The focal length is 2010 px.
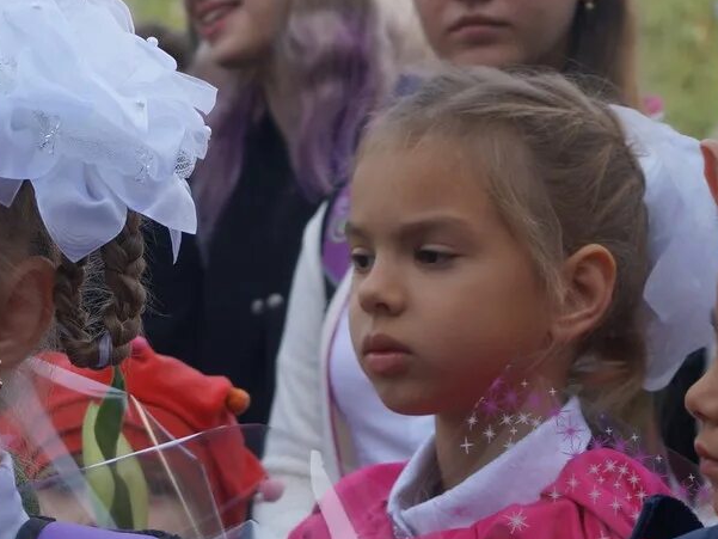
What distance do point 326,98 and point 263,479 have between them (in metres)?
2.79

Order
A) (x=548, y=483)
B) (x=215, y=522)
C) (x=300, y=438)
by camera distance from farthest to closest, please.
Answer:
1. (x=300, y=438)
2. (x=548, y=483)
3. (x=215, y=522)

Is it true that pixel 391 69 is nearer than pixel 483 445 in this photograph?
No

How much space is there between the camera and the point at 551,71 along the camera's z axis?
15.5ft

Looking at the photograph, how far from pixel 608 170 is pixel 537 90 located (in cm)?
24

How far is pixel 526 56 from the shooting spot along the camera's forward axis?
510cm

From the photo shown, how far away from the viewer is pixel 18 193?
2.94m

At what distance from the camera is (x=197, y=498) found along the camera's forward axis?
2.70 m

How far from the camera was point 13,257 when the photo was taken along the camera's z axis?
2928 mm

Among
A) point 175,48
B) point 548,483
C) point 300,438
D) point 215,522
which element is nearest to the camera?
point 215,522

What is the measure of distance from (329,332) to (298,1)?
54.2 inches

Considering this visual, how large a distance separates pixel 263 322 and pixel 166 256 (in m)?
0.39

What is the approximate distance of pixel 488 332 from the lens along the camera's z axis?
378 cm

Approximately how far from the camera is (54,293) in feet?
9.88

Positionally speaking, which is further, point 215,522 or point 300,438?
point 300,438

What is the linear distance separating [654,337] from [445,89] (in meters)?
0.66

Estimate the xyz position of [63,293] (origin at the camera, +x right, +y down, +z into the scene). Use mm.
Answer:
(-443, 36, 3027)

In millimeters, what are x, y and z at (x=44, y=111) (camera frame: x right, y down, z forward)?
(-439, -220, 2816)

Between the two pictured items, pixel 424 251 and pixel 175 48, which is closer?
pixel 424 251

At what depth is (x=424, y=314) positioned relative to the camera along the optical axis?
377 centimetres

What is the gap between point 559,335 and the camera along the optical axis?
3849 mm

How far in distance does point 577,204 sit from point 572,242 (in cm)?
8

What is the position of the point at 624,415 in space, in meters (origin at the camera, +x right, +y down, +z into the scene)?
(0.52, 0.29, 3.93)
